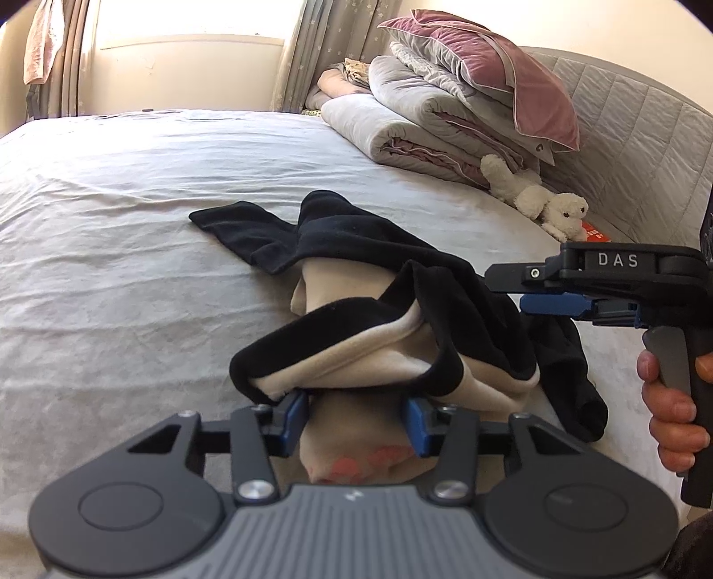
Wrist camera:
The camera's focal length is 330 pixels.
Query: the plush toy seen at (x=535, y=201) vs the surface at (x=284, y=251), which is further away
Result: The plush toy seen at (x=535, y=201)
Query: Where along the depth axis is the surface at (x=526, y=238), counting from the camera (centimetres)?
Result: 60.7 cm
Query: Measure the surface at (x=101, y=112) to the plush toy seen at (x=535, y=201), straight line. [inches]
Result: 104.0 in
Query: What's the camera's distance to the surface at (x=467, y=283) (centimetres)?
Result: 19.5 cm
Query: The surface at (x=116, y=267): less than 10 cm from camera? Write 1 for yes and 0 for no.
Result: 0
